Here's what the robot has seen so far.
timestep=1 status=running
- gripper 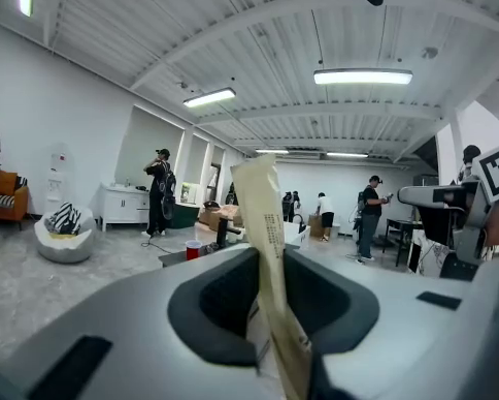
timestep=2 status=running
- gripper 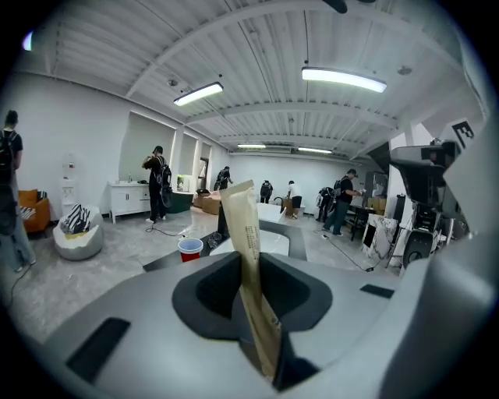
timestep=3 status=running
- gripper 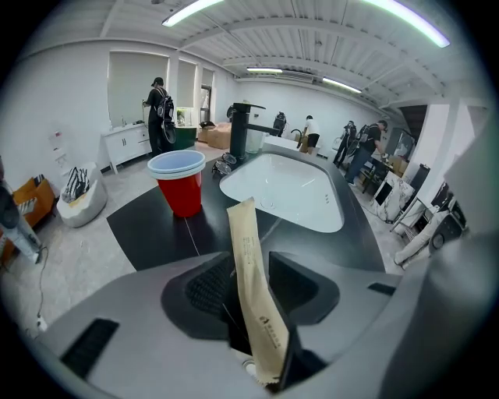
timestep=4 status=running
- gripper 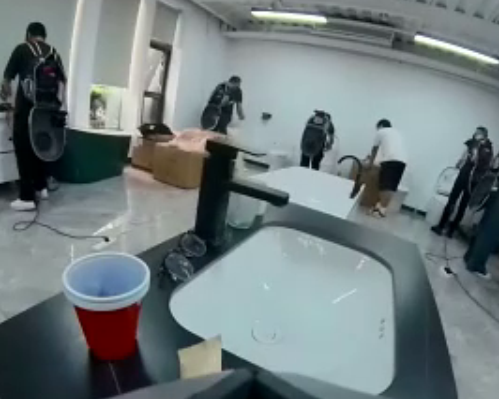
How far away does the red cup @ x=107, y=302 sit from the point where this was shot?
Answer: Approximately 0.2 m
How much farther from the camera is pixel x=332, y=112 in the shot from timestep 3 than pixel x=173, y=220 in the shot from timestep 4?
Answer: 0.7 m
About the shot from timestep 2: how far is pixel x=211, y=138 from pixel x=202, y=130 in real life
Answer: Approximately 0.5 m
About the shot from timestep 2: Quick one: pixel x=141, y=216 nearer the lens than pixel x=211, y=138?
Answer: Yes
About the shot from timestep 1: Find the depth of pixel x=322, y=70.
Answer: Approximately 1.3 m
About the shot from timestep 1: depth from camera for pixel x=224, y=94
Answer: Approximately 2.0 m
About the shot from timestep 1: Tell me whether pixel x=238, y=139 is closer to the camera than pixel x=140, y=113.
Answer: No
